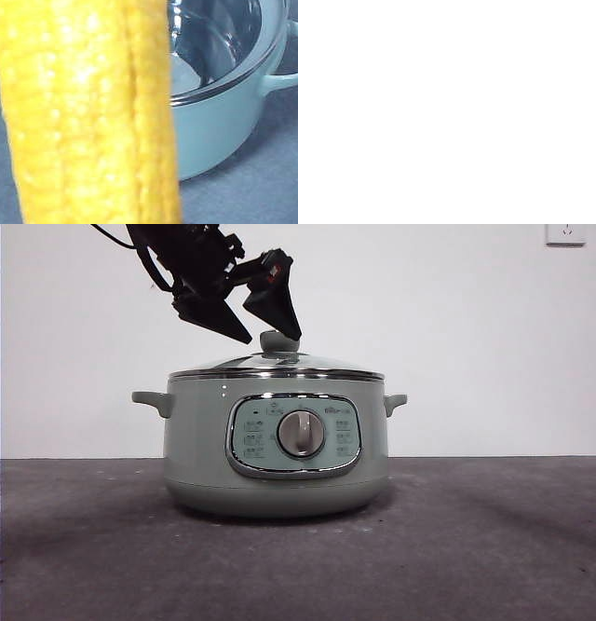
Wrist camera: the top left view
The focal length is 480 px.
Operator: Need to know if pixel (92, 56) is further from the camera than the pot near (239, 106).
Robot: Nope.
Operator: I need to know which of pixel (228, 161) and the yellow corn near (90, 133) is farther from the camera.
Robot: pixel (228, 161)
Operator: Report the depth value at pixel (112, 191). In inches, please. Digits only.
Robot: 4
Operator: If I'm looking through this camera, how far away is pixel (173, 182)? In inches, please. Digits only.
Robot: 4
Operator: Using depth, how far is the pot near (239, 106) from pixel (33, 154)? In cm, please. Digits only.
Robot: 30
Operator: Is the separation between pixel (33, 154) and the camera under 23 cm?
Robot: Yep.
